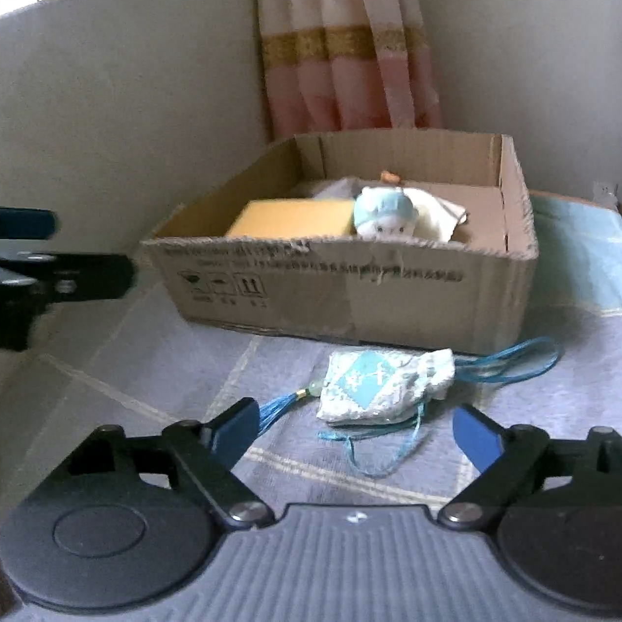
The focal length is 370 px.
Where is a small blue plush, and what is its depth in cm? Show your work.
Location: (384, 211)
Edges: (353, 212), (417, 212)
Apparent span = 417 - 353 = 64 px
Actual span: about 4.8 cm
Distance from the camera = focal length * actual span / apparent span = 370 * 4.8 / 64 = 27.8 cm
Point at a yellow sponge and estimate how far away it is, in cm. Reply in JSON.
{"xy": [264, 218], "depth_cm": 28.9}
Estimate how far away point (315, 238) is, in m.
0.193
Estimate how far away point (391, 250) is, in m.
0.184
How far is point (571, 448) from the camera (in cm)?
7.8
